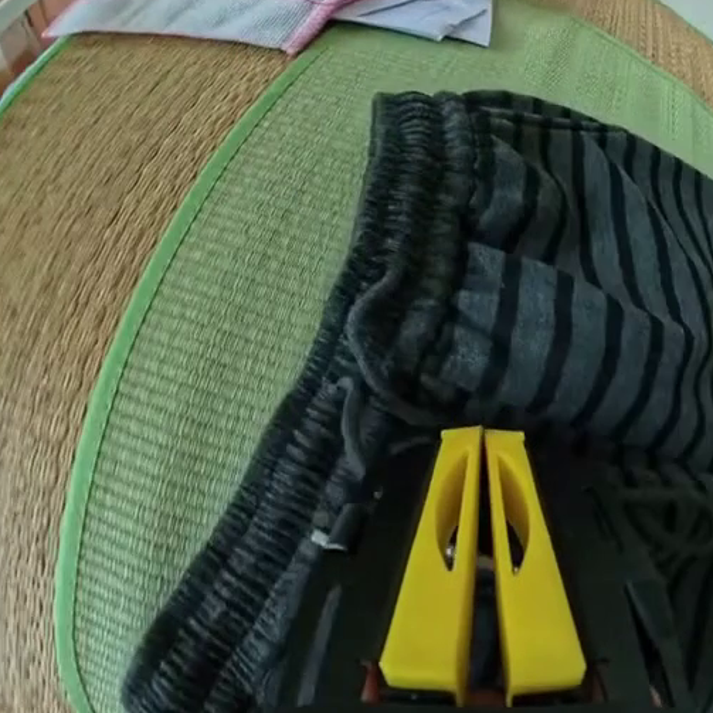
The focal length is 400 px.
What is the direct line distance between the spot at pixel column 318, row 138 and the spot at pixel column 241, row 284, in millimeters? Tell me briefly.
Around 101 millimeters.
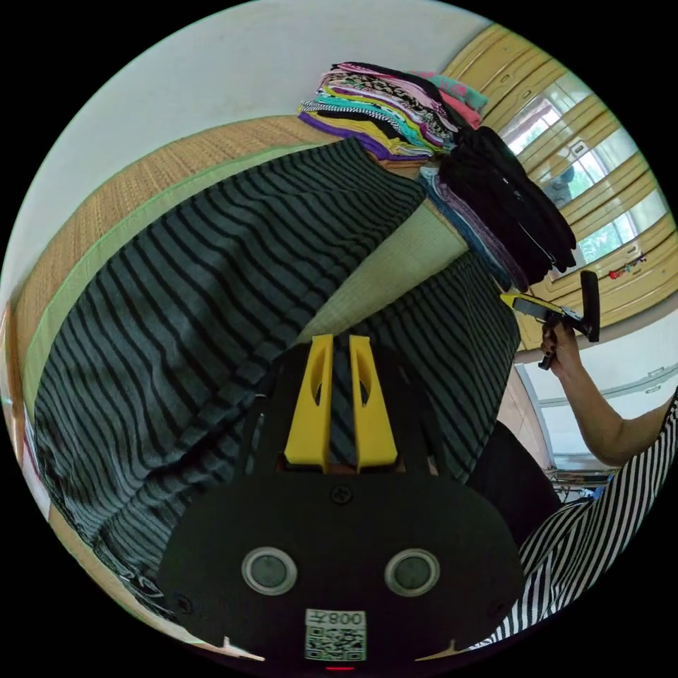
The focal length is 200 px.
What is the direct line distance between the spot at pixel column 303, row 516 and the spot at pixel column 496, row 435, in millimeters? Tell me briefly.
Around 404 millimeters.
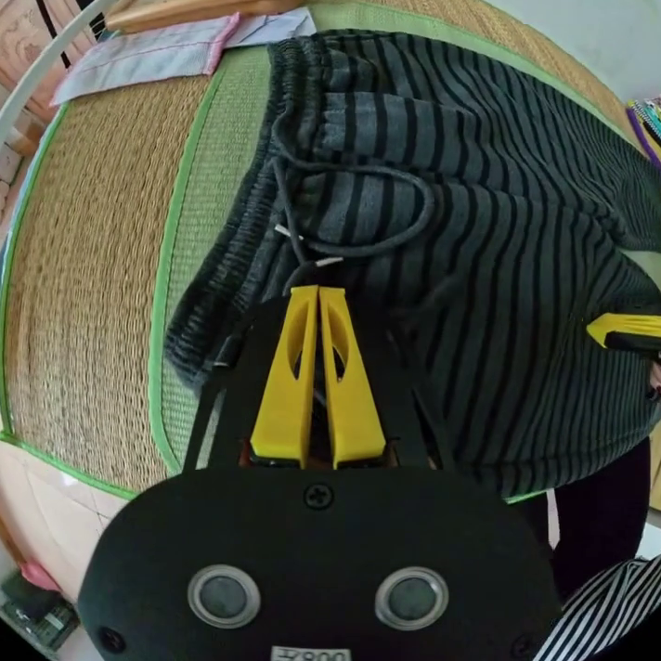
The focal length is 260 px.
What is the direct line distance between the spot at pixel column 133, row 331 and the spot at pixel column 143, row 149, in millimeters? Tell me briefly.
Around 196 millimeters.
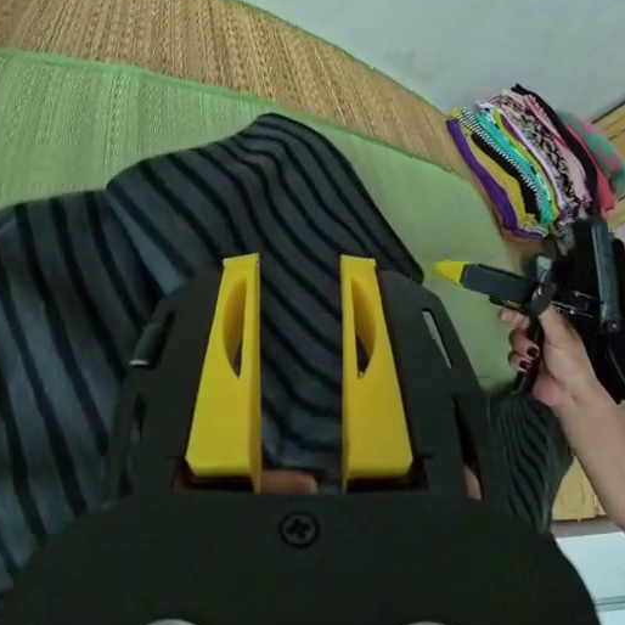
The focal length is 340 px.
What is the direct line distance between the spot at pixel column 38, row 105 and the spot at pixel column 246, row 540, in millimeters? Tell me briefly.
Around 361 millimeters.
